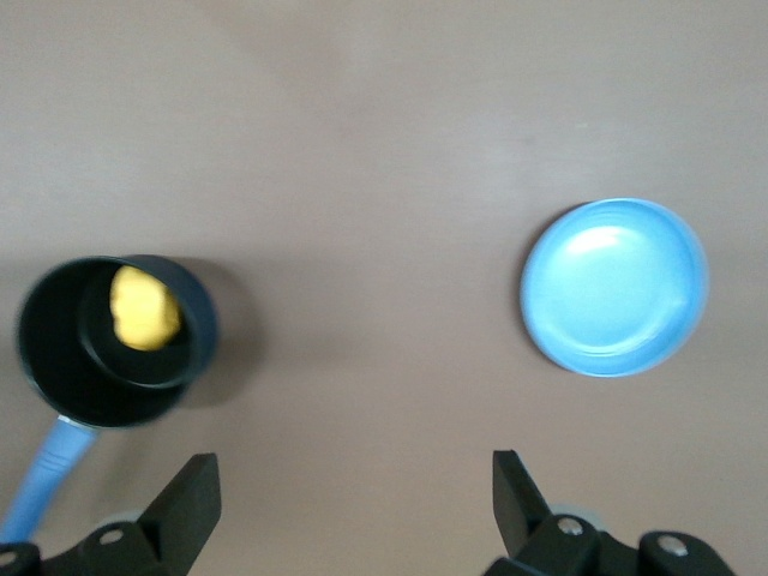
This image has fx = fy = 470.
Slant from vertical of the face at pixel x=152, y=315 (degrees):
76°
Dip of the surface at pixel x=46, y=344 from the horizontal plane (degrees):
83°
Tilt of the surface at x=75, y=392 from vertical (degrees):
3°
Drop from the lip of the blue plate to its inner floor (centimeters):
1.5 cm
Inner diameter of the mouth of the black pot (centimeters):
16.1 cm
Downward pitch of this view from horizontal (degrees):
81°
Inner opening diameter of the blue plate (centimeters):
18.6 cm
